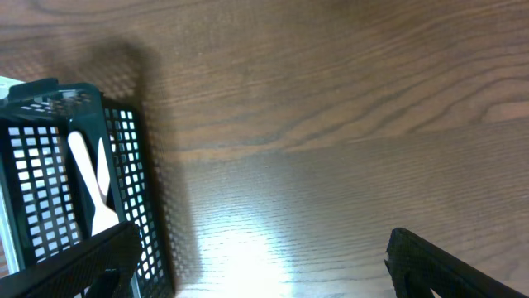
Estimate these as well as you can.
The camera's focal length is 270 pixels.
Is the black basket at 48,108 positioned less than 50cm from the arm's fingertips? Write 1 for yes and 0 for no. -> 1
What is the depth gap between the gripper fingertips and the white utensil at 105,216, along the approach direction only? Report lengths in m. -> Roughly 0.196m ahead of the tips.
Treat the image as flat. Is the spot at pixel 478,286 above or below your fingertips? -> The spot at pixel 478,286 appears below the fingertips in the image.
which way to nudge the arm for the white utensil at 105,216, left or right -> My answer: left.
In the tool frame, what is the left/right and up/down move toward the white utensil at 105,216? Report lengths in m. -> You'd move 0.199m left and 0.146m down.
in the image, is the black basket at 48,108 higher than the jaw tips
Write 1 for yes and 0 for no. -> 1.
